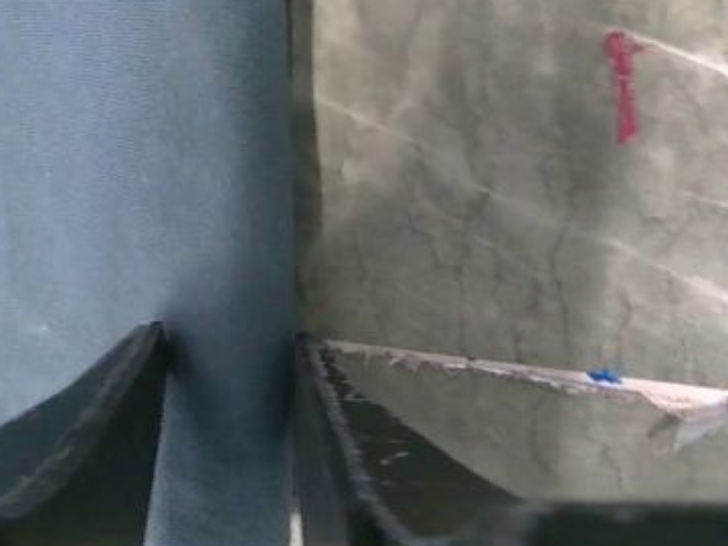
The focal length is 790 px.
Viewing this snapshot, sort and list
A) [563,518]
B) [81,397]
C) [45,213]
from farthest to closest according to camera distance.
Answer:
[45,213] → [81,397] → [563,518]

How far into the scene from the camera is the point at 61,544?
78 mm

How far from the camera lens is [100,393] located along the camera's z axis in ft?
0.343

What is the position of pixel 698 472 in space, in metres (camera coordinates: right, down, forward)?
(0.052, 0.031, 0.133)

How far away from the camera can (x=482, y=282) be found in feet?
0.458

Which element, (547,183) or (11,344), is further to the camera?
(11,344)

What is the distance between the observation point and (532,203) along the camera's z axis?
0.440 ft

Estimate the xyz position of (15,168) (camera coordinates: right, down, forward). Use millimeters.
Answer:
(-74, -22, 160)

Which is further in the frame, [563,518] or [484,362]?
[484,362]

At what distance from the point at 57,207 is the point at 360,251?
6.5 centimetres

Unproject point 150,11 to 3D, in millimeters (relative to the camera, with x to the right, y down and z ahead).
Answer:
(-39, -48, 139)

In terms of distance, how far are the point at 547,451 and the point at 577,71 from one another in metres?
0.064

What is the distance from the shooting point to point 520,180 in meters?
0.134

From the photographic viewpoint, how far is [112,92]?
0.480 feet

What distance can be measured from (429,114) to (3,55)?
8.9 cm

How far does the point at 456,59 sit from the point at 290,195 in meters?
0.037

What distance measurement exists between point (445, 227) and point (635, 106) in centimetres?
3.5

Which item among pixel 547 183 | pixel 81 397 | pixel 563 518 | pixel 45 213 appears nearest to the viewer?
pixel 563 518

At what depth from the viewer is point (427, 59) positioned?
0.444 feet

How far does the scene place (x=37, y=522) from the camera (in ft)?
0.226

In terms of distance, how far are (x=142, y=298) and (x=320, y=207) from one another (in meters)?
0.039

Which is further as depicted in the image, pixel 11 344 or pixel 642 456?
pixel 11 344

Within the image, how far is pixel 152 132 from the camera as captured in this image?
144 millimetres
